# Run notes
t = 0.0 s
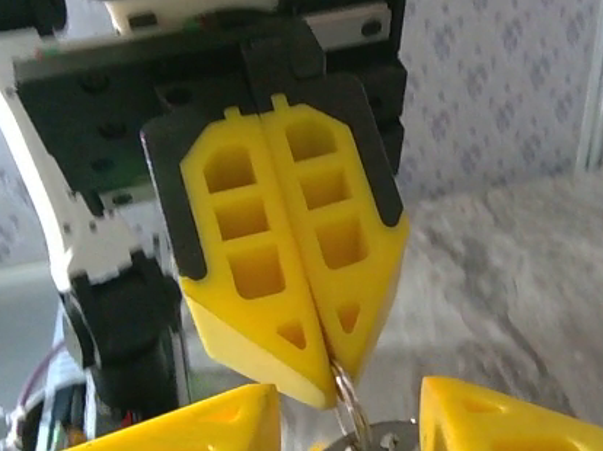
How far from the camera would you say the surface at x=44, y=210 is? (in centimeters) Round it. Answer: 46 centimetres
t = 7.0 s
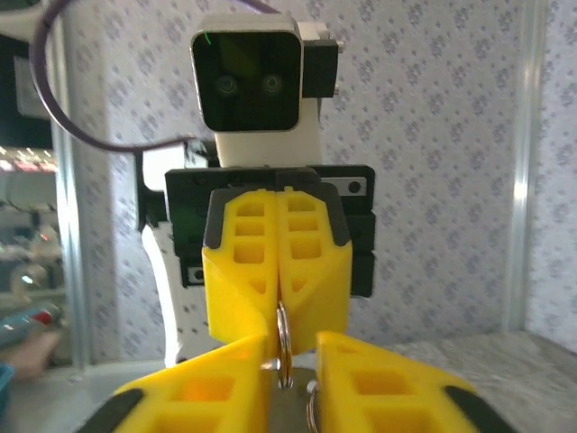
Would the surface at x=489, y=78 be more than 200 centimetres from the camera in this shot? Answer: no
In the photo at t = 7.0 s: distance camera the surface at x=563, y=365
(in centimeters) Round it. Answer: 70 centimetres
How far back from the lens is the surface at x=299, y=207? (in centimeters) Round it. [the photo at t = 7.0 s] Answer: 14 centimetres
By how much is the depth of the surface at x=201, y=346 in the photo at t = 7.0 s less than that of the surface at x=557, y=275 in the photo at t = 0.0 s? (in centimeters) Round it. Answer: 21 centimetres
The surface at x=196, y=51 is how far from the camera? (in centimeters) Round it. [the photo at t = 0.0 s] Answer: 13 centimetres
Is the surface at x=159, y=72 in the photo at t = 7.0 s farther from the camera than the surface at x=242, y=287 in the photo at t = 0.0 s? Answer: yes
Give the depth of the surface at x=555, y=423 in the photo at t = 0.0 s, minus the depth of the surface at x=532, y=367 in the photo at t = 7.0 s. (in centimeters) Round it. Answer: -62 centimetres
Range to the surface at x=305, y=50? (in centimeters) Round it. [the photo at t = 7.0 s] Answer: 14 centimetres
